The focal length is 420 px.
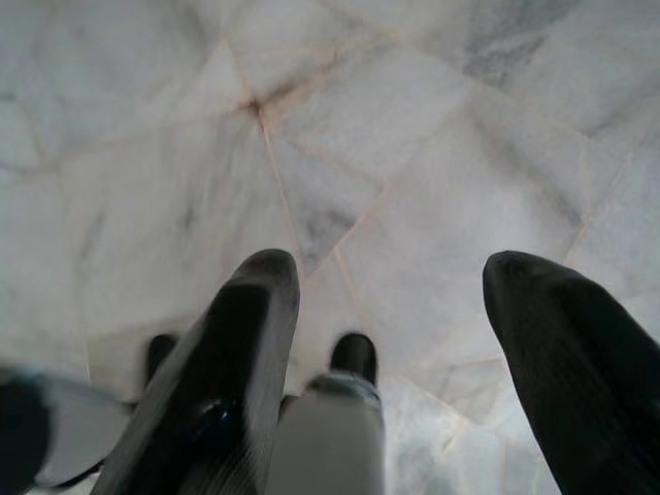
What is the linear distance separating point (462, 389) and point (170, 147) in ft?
1.999

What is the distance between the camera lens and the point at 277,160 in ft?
2.246

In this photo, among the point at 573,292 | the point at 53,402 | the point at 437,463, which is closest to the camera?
the point at 573,292

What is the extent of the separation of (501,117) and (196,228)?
0.522 meters

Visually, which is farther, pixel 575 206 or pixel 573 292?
pixel 575 206

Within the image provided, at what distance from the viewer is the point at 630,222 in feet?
2.040

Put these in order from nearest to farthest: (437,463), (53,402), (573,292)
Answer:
(573,292) → (53,402) → (437,463)

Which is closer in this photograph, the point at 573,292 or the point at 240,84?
the point at 573,292

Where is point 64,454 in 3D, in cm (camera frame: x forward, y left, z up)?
(31.2, 19.9, -15.9)

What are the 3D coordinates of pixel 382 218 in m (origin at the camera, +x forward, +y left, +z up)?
(0.654, -0.081, 0.038)

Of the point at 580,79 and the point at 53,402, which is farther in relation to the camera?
the point at 580,79

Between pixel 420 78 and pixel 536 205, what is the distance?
0.275m

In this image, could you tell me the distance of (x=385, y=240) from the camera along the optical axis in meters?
0.649

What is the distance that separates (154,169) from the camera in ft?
2.329

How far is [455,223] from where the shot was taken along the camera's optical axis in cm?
64.3

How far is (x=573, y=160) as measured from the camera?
64.1 cm

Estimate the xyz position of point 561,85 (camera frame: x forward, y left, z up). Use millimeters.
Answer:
(660, -368, 250)

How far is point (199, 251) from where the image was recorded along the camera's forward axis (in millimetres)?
674

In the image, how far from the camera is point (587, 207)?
0.630 meters

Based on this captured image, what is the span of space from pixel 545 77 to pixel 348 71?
316 mm

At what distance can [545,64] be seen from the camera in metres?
0.667

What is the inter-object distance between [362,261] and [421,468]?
1.021 ft

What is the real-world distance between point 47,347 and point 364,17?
761 mm
